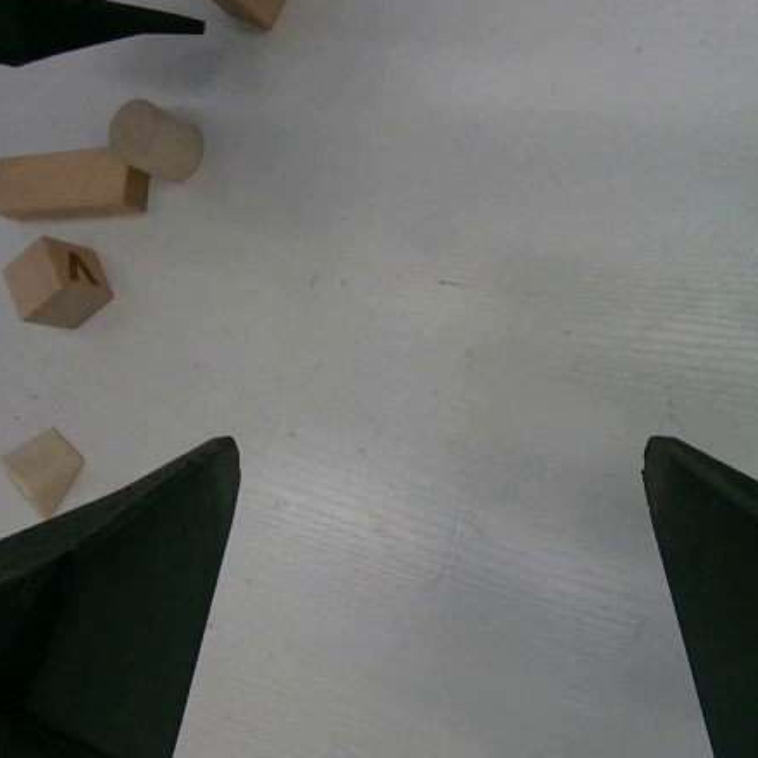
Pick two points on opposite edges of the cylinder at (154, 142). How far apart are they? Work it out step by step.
Actual size: about 3.0 cm
Edge pixels: (141, 171), (170, 112)
Apparent size = sqrt((170 - 141)^2 + (171 - 112)^2) = 66 px
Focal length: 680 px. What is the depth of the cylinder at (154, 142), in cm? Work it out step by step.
Distance = focal length * actual size / apparent size = 680 * 3.0 / 66 = 30.9 cm
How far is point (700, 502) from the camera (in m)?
0.115
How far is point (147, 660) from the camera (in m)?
0.102
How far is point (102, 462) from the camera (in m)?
0.327
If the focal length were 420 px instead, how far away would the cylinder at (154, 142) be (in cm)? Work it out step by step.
Distance = focal length * actual size / apparent size = 420 * 3.0 / 66 = 19.1 cm
